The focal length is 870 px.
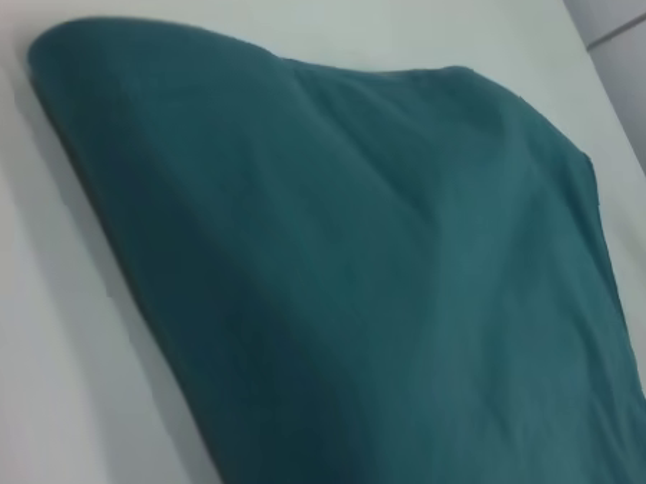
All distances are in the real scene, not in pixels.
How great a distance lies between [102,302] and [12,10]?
0.257 ft

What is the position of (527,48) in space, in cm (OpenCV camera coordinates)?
(14.4, -13.7, 63.7)

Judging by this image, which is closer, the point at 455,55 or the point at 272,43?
the point at 272,43

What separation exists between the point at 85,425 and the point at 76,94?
8.2 centimetres

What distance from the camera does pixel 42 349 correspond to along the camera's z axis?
0.182 metres

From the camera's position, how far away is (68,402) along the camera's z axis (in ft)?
0.595

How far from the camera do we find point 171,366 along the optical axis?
21.2 cm

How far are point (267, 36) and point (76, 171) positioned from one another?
13.3 centimetres

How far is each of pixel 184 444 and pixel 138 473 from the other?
17 mm

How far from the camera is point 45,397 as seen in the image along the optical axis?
0.582 feet

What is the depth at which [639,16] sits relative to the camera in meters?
0.811

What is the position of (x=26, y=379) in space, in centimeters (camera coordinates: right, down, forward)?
(-6.0, 2.8, 17.6)

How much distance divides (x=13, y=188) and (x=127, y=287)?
0.116 ft

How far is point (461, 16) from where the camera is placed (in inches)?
21.12

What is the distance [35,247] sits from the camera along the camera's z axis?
7.54 inches

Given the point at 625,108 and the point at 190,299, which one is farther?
the point at 625,108

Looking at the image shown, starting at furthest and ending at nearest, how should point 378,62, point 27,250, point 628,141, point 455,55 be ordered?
point 628,141, point 455,55, point 378,62, point 27,250

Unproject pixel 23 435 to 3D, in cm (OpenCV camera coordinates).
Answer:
(-5.9, 3.8, 16.9)

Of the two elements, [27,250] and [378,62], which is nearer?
[27,250]

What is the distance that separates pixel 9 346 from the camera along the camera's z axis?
176 millimetres

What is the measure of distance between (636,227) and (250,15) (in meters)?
0.456

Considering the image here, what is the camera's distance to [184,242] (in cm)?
21.3

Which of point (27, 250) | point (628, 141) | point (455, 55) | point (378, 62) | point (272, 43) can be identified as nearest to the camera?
point (27, 250)
